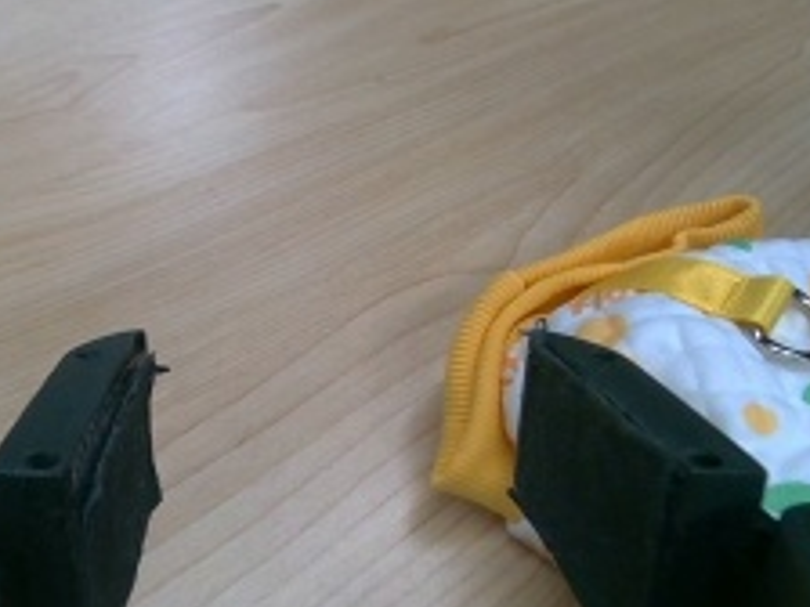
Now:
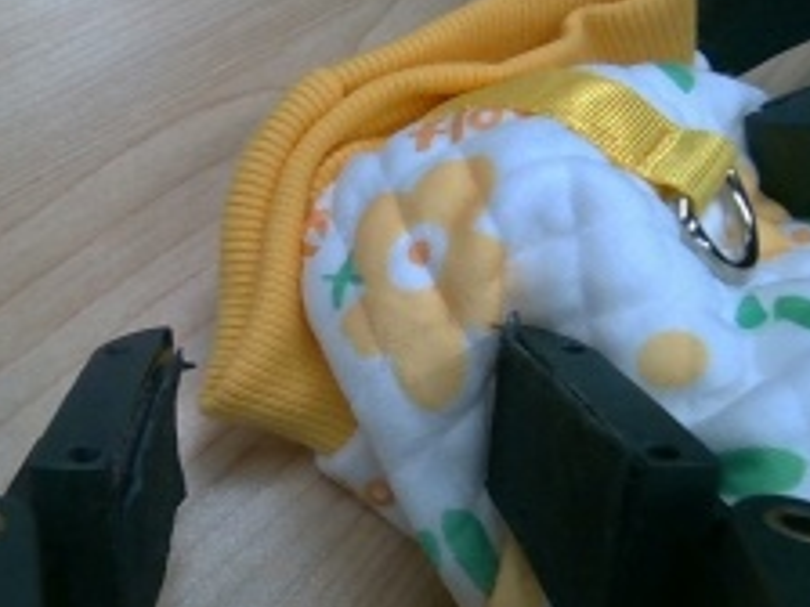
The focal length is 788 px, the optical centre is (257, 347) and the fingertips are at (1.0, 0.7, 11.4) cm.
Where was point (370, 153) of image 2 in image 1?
[543, 320]
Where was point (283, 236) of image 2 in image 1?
[489, 375]
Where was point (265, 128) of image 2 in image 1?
[477, 308]
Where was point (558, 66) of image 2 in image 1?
[663, 259]
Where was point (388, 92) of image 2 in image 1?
[554, 285]
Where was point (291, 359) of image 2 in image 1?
[493, 454]
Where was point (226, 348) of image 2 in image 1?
[451, 447]
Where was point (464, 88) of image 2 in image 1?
[601, 278]
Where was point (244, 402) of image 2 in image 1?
[463, 483]
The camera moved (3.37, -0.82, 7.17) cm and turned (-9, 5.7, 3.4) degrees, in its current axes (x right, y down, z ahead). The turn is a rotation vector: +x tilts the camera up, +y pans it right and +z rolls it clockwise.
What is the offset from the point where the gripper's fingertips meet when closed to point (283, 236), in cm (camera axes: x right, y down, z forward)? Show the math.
Same point in image 1: (489, 375)
Lens distortion: small
Corrected for the turn = (489, 375) rotated by (9, -5.7, -3.4) degrees = (405, 240)
Shift in x = 405 - 283 = 122 px
Pixels from centre = 405 - 257 = 148 px
Depth = (focal length * move right - pixels from centre * move ahead) / shift = (788 * 3.37 - 148 * 7.17) / 122 = (2655.56 - 1061.16) / 122 = 1594.4 / 122 = 13.1 cm
Right of the camera = (x - centre x) * depth / focal length = (283 - 257) * 13.1 / 788 = 0.4 cm
Down from the camera = (y - centre y) * depth / focal length = (236 - 347) * 13.1 / 788 = -1.8 cm
Offset = (right, down, depth) - fingertips = (0.4, -1.8, 13.1) - (1.0, 0.7, 11.4) = (-0.6, -2.5, 1.7) cm
Would the fingertips close on that exact spot? no
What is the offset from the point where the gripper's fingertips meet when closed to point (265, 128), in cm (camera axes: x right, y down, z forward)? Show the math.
Same point in image 1: (477, 308)
Lens distortion: small
Corrected for the turn = (477, 308) rotated by (9, -5.7, -3.4) degrees = (392, 173)
Shift in x = 392 - 265 = 127 px
Pixels from centre = 392 - 257 = 135 px
Depth = (focal length * move right - pixels from centre * move ahead) / shift = (788 * 3.37 - 135 * 7.17) / 127 = (2655.56 - 967.95) / 127 = 1687.61 / 127 = 13.3 cm
Right of the camera = (x - centre x) * depth / focal length = (265 - 257) * 13.3 / 788 = 0.1 cm
Down from the camera = (y - centre y) * depth / focal length = (128 - 347) * 13.3 / 788 = -3.7 cm
Offset = (right, down, depth) - fingertips = (0.1, -3.7, 13.3) - (1.0, 0.7, 11.4) = (-0.9, -4.4, 1.9) cm
Would the fingertips close on that exact spot? no
